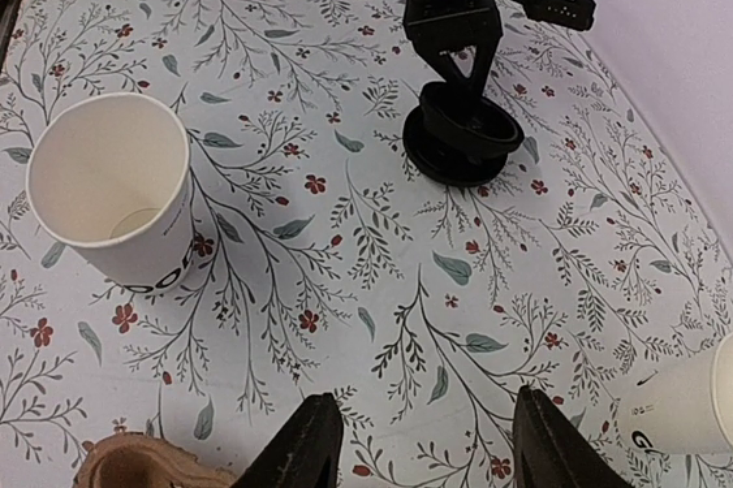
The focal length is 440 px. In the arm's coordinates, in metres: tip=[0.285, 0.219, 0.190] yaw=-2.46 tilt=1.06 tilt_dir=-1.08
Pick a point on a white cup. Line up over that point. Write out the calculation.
White cup: at (716, 402)
Going straight down, the gripper lands at: (330, 432)
Offset right in the image ~ 0.211 m
Offset up in the image ~ -0.006 m (measured parallel to the ground, though from here the point appears above the landing spot)
Image right, in the arm's axes = (cos(yaw), sin(yaw)) = (cos(-2.46), sin(-2.46)) = (-0.777, -0.630)
Image up, in the arm's axes = (-sin(yaw), cos(yaw)) = (0.630, -0.777)
Move = offset right * image right + offset up * image up = 0.211 * (-0.777, -0.630) + (-0.006) * (0.630, -0.777) = (-0.168, -0.128) m
Target = tip + move = (0.285, 0.219) + (-0.168, -0.128) = (0.117, 0.091) m
Distance to move = sqrt((-0.168)**2 + (-0.128)**2) = 0.211 m
Lined up before moving (within 0.02 m)? 0.211 >= 0.02, so no
